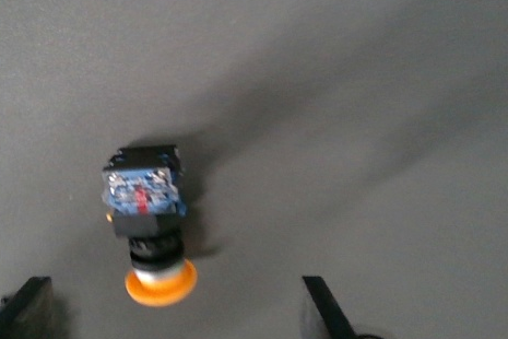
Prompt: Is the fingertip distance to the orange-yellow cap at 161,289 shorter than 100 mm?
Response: yep

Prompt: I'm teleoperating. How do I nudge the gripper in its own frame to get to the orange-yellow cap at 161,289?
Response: left by 7 mm, down by 25 mm and forward by 58 mm

